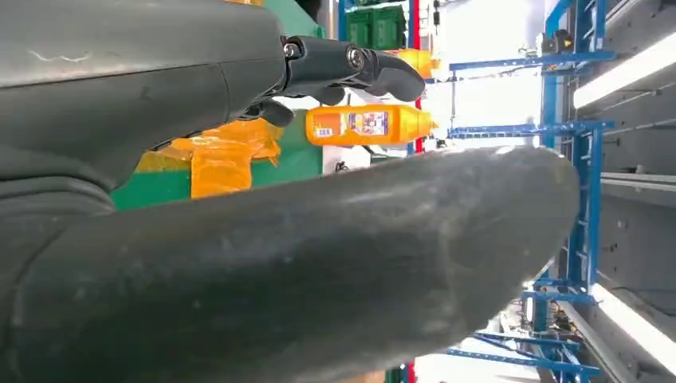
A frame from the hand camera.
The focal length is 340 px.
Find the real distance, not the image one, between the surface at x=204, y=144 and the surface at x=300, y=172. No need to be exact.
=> 30 cm
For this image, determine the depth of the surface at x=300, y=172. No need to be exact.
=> 69 cm
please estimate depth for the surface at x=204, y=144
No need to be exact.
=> 41 cm
